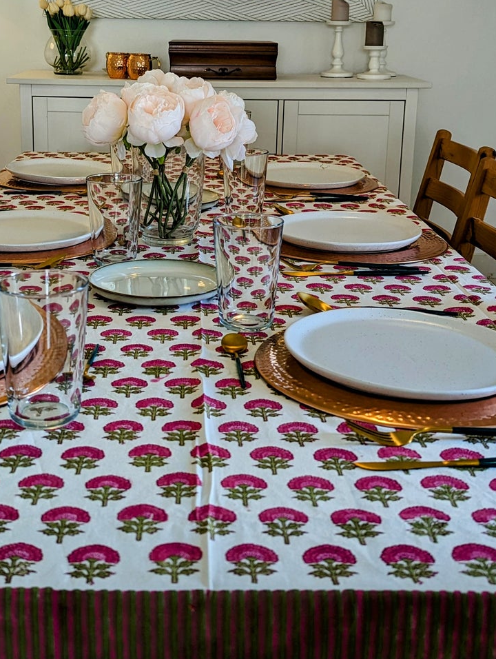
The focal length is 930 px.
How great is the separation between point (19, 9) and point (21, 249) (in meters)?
2.28

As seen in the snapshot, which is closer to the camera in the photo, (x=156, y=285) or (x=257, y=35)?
(x=156, y=285)

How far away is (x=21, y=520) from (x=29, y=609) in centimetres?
10

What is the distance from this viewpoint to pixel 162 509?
2.57 feet

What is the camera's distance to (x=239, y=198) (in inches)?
67.5

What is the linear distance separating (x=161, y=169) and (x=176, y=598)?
91 centimetres

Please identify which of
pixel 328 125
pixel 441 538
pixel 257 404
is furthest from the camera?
pixel 328 125

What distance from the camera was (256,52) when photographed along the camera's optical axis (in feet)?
10.9

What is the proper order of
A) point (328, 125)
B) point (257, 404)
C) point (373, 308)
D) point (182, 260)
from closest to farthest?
1. point (257, 404)
2. point (373, 308)
3. point (182, 260)
4. point (328, 125)

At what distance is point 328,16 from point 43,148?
4.02 feet

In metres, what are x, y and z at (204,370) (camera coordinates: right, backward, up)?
(-0.05, -1.07, -0.05)

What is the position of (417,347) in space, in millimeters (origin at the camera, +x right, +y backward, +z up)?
(198, -1119, -19)

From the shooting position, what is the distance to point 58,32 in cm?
328

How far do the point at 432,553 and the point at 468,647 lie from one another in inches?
2.7

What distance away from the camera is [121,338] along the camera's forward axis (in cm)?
117

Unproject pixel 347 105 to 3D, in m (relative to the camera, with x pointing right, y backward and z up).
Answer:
(0.36, -3.29, 0.80)

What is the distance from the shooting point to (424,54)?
11.9 ft

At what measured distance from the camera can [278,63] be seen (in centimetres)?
361

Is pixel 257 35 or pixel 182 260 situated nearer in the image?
pixel 182 260

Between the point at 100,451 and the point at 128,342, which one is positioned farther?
the point at 128,342

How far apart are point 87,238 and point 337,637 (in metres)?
1.01

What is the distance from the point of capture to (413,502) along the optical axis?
81 centimetres

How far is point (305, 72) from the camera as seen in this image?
11.9ft
